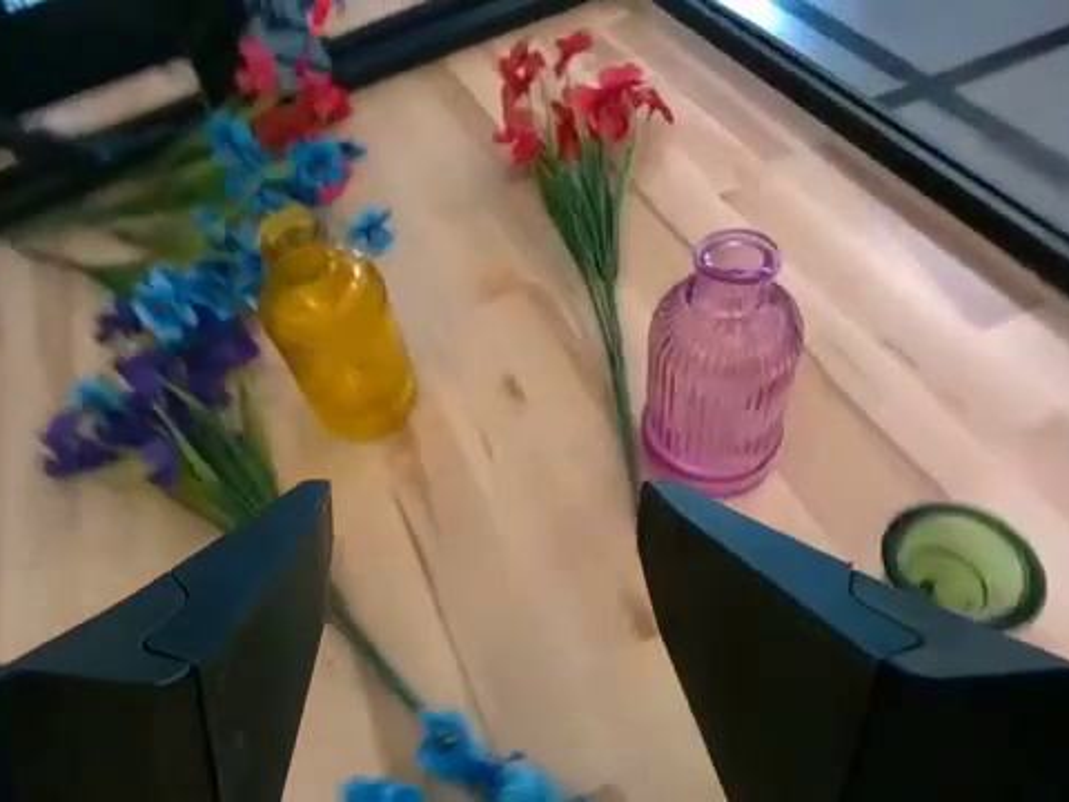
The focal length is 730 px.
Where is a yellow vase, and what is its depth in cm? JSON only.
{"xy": [332, 335], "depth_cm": 34.7}
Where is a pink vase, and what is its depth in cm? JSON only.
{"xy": [722, 366], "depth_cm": 28.6}
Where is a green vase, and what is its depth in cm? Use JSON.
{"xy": [963, 564], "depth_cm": 18.8}
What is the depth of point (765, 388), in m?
0.292
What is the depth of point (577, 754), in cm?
29.2
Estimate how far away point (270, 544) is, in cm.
8.2
